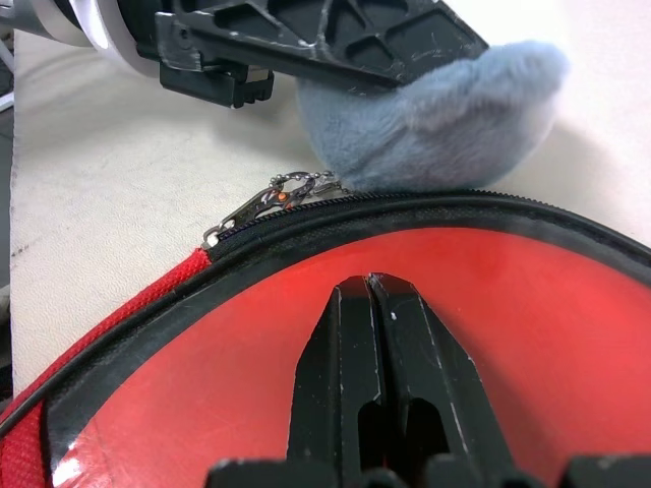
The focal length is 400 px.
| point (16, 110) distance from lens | 18.5 centimetres |
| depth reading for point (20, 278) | 12.8 centimetres |
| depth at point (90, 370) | 9.3 centimetres |
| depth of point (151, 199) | 14.4 centimetres |
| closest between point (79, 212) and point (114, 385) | point (114, 385) |
